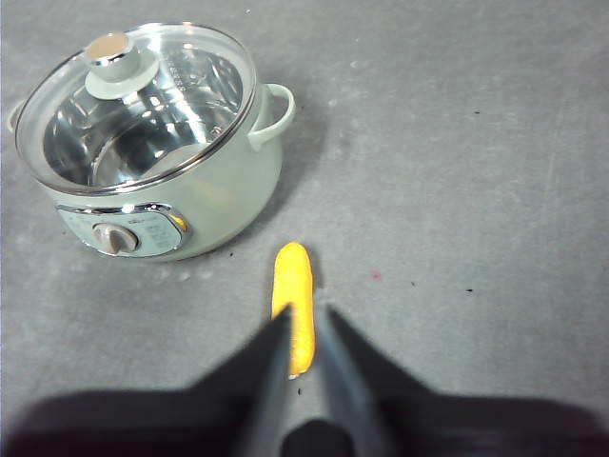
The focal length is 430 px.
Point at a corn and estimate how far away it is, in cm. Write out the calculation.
Pixel: (292, 287)
Edges: (290, 242), (295, 377)
Apparent span = sqrt((295 - 290)**2 + (377 - 242)**2) = 135 px
Real span ~ 13.0 cm
Distance = focal length * real span / apparent span = 430 * 13.0 / 135 = 41.4 cm
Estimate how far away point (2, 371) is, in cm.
42.5
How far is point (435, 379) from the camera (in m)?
0.367
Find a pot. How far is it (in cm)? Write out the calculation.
Pixel: (229, 204)
Edges: (58, 211), (256, 75)
Apparent span = sqrt((256 - 58)**2 + (211 - 75)**2) = 240 px
Real span ~ 21.9 cm
Distance = focal length * real span / apparent span = 430 * 21.9 / 240 = 39.2 cm
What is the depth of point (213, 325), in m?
0.423
